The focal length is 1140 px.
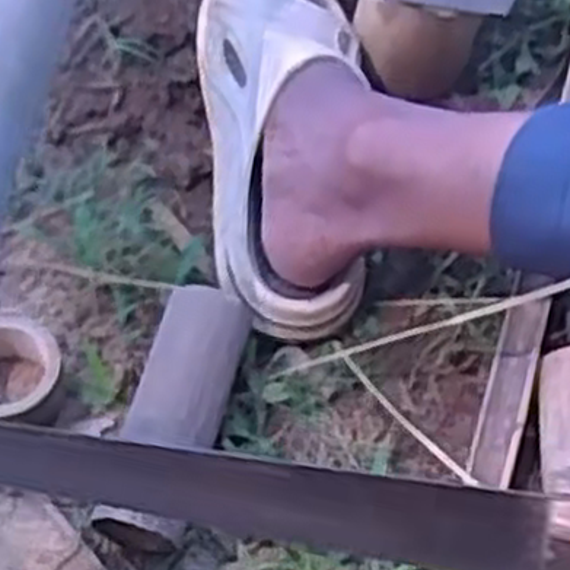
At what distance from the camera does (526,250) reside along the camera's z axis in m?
0.601

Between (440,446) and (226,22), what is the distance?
0.297m

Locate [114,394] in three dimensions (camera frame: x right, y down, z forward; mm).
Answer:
(-101, 65, 668)

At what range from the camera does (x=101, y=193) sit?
0.724 m

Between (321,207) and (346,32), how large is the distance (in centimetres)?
17.4

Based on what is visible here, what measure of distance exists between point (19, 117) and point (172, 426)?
0.194 metres

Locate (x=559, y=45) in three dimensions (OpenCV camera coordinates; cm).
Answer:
(19.5, -16.8, 83.1)

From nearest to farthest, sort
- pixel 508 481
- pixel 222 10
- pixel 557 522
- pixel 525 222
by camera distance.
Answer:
pixel 557 522, pixel 525 222, pixel 508 481, pixel 222 10

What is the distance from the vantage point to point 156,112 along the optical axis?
0.781 m

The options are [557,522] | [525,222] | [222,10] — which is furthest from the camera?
[222,10]

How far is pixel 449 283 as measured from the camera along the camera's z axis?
2.374 feet

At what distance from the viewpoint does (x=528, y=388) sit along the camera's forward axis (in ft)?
2.187

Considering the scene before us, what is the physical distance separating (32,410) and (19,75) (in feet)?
0.682

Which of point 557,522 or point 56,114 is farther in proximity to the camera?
point 56,114

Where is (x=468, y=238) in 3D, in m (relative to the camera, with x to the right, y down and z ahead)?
(0.099, -0.025, 0.622)

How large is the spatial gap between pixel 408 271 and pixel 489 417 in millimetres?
108

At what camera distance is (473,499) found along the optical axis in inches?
11.83

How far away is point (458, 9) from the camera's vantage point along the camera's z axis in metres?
0.729

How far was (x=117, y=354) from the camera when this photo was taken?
0.682 m

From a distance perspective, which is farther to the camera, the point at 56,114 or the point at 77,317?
the point at 56,114

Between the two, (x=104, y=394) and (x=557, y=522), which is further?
(x=104, y=394)

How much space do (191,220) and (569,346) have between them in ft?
0.837

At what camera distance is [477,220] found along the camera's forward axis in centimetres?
61.6
